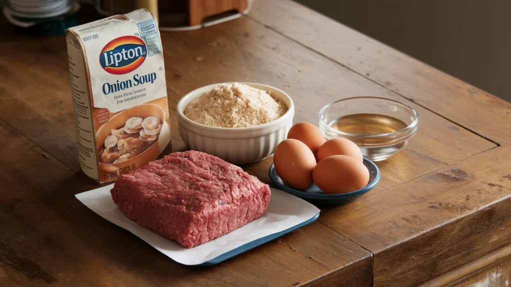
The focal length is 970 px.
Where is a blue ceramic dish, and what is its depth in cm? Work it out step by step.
Position in the image: (325, 197)
Edges: (278, 188), (377, 183)
Span in the image = √((377 - 278)² + (188 - 183)²) = 99 px
True span ≈ 10.9 cm
Depth = focal length · true span / span in the image = 970 · 10.9 / 99 = 106.8 cm
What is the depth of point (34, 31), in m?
1.598
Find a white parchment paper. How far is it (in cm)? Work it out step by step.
Position in the image: (210, 249)
Edges: (80, 200), (313, 217)
Span in the image = √((313 - 80)² + (217 - 200)²) = 234 px
True span ≈ 24.8 cm
Depth = focal length · true span / span in the image = 970 · 24.8 / 234 = 102.8 cm
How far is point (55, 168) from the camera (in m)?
1.163
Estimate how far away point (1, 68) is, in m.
1.470
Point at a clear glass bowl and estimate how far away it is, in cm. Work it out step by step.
Position in the image: (371, 140)
Edges: (319, 116), (416, 131)
Span in the image = √((416 - 319)² + (131 - 116)²) = 98 px
True span ≈ 12.4 cm
Depth = focal length · true span / span in the image = 970 · 12.4 / 98 = 122.7 cm
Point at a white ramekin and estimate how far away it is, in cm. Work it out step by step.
Position in the image: (235, 137)
Edges: (179, 132), (289, 130)
Span in the image = √((289 - 179)² + (132 - 130)²) = 110 px
True span ≈ 12.9 cm
Depth = focal length · true span / span in the image = 970 · 12.9 / 110 = 113.8 cm
